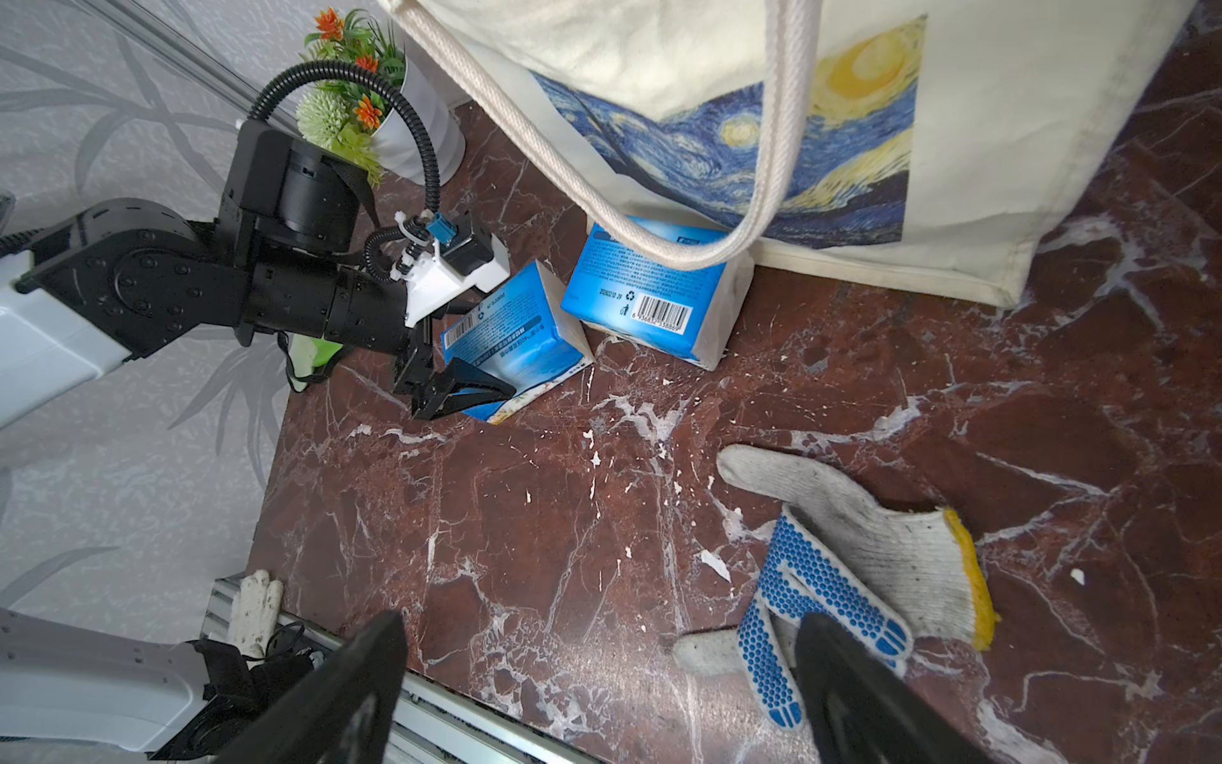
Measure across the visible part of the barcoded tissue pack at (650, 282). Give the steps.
True size ≈ 14.0 cm
Edge pixels: (580, 256), (737, 314)
Size in the image = √((737 − 580)² + (314 − 256)²) = 167 px
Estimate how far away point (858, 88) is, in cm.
17.1
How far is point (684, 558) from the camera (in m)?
0.346
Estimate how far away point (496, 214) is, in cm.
55.7
